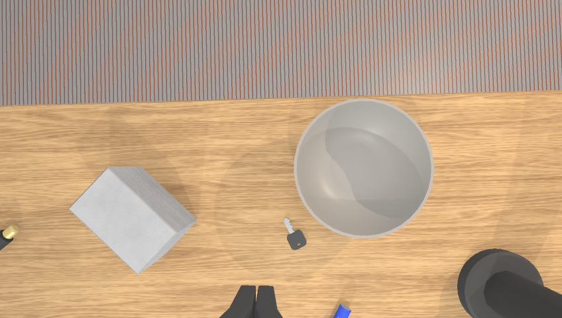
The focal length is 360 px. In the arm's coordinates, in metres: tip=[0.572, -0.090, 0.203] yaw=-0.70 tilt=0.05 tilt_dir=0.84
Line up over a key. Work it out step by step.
Key: at (294, 236)
Spot straight below the gripper: (271, 220)
Gap right in the picture: about 0.027 m
Gap up in the picture: about -0.018 m
Picture right, in the arm's axes = (cos(yaw), sin(yaw)) = (cos(-0.70), sin(-0.70)) = (0.765, -0.644)
Picture up, in the arm's axes = (-sin(yaw), cos(yaw)) = (0.644, 0.765)
Move = gap right * picture right + gap up * picture up = 0.027 * (0.765, -0.644) + (-0.018) * (0.644, 0.765) = (0.009, -0.031) m
New position = tip + move = (0.572, -0.090) + (0.009, -0.031) = (0.581, -0.121) m
Length of the move = sqrt(0.009^2 + (-0.031)^2) = 0.032 m
Lined up before moving (within 0.02 m)? 0.032 >= 0.02, so no
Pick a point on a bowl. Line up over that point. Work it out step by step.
Bowl: at (364, 168)
Spot straight below the gripper: (271, 220)
Gap right in the picture: about 0.108 m
Gap up in the picture: about 0.062 m
Picture right, in the arm's axes = (cos(yaw), sin(yaw)) = (cos(-0.70), sin(-0.70)) = (0.765, -0.644)
Picture up, in the arm's axes = (-sin(yaw), cos(yaw)) = (0.644, 0.765)
Move = gap right * picture right + gap up * picture up = 0.108 * (0.765, -0.644) + 0.062 * (0.644, 0.765) = (0.123, -0.022) m
New position = tip + move = (0.572, -0.090) + (0.123, -0.022) = (0.695, -0.112) m
Length of the move = sqrt(0.123^2 + (-0.022)^2) = 0.125 m
Lined up before moving (within 0.02 m)? 0.125 >= 0.02, so no
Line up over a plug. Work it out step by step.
Plug: at (8, 235)
Spot straight below the gripper: (271, 220)
Gap right in the picture: about -0.299 m
Gap up in the picture: about -0.018 m
Picture right, in the arm's axes = (cos(yaw), sin(yaw)) = (cos(-0.70), sin(-0.70)) = (0.765, -0.644)
Picture up, in the arm's axes = (-sin(yaw), cos(yaw)) = (0.644, 0.765)
Move = gap right * picture right + gap up * picture up = -0.299 * (0.765, -0.644) + (-0.018) * (0.644, 0.765) = (-0.240, 0.179) m
New position = tip + move = (0.572, -0.090) + (-0.240, 0.179) = (0.332, 0.089) m
Length of the move = sqrt((-0.240)^2 + 0.179^2) = 0.299 m
Lined up before moving (within 0.02 m)? 0.299 >= 0.02, so no
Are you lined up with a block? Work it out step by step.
Block: at (132, 215)
Spot straight below the gripper: (271, 220)
Gap right in the picture: about -0.129 m
Gap up in the picture: about 0.016 m
Picture right, in the arm's axes = (cos(yaw), sin(yaw)) = (cos(-0.70), sin(-0.70)) = (0.765, -0.644)
Picture up, in the arm's axes = (-sin(yaw), cos(yaw)) = (0.644, 0.765)
Move = gap right * picture right + gap up * picture up = -0.129 * (0.765, -0.644) + 0.016 * (0.644, 0.765) = (-0.088, 0.095) m
New position = tip + move = (0.572, -0.090) + (-0.088, 0.095) = (0.484, 0.005) m
Length of the move = sqrt((-0.088)^2 + 0.095^2) = 0.129 m
Lined up (within 0.02 m)? 0.129 >= 0.02, so no
